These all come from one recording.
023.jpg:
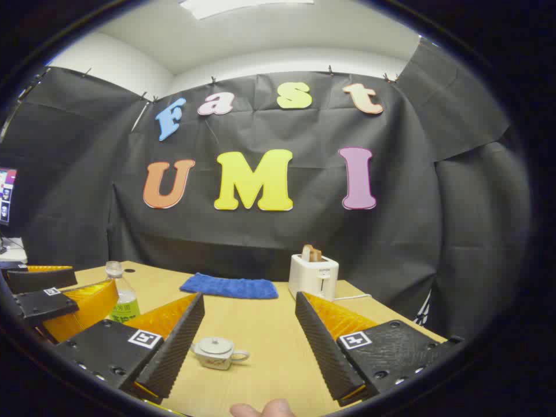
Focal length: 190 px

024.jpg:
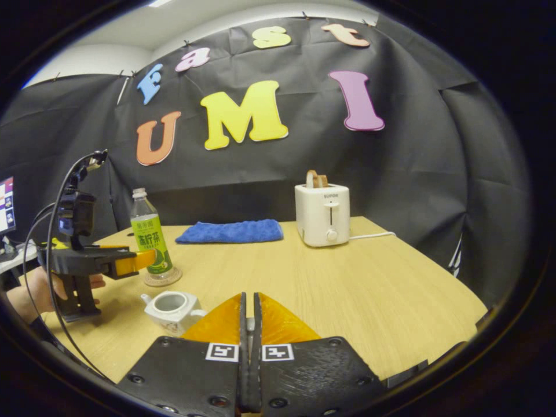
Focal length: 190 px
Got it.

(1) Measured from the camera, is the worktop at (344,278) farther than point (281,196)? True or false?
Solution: false
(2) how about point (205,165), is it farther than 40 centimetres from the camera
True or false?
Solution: true
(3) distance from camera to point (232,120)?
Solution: Along the camera's viewing axis, point (232,120) is 68.1 centimetres out.
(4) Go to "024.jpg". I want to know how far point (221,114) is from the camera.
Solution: Point (221,114) has a depth from the camera of 68.5 centimetres.
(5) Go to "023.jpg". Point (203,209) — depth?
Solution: Relative to the camera, point (203,209) sits at a depth of 82.2 centimetres.
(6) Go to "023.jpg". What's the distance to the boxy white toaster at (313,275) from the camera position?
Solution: The boxy white toaster at (313,275) appears at a camera distance of 51.3 centimetres.
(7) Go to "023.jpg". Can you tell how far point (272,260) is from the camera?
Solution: The picture puts point (272,260) at a depth of 76.5 centimetres.
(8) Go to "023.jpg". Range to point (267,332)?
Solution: The z-distance from the camera to point (267,332) is 35.3 centimetres.
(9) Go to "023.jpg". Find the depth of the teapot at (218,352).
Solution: In camera coordinates, the teapot at (218,352) has a depth of 19.1 centimetres.
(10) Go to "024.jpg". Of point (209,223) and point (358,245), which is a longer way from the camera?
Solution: Out of point (209,223) and point (358,245), the one further from the camera is point (209,223).
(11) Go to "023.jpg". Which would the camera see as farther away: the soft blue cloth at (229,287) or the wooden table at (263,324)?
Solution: Looking at the soft blue cloth at (229,287) and the wooden table at (263,324), the one further back is the soft blue cloth.
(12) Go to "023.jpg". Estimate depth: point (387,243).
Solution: The camera sees point (387,243) at a depth of 68.7 centimetres.
